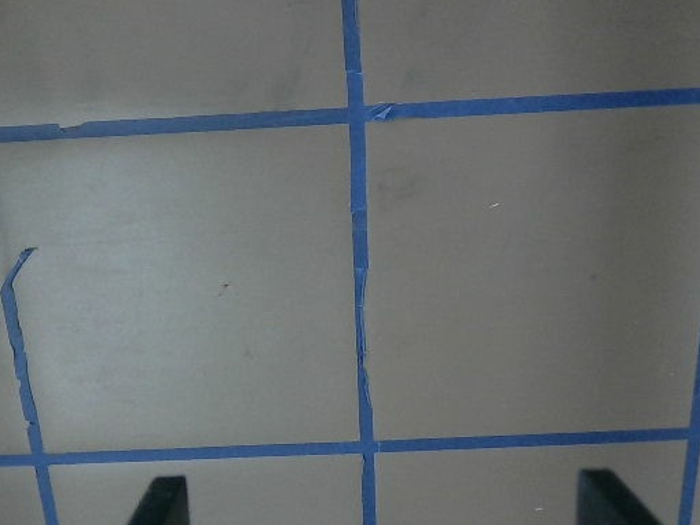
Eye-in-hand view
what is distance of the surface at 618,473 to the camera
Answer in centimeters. roughly 48.3 centimeters
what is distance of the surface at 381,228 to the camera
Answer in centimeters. roughly 42.5 centimeters
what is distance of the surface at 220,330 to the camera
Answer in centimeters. roughly 44.4 centimeters
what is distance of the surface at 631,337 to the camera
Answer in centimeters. roughly 45.1 centimeters
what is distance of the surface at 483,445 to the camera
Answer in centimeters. roughly 47.4 centimeters
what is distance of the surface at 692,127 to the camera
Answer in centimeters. roughly 41.0 centimeters
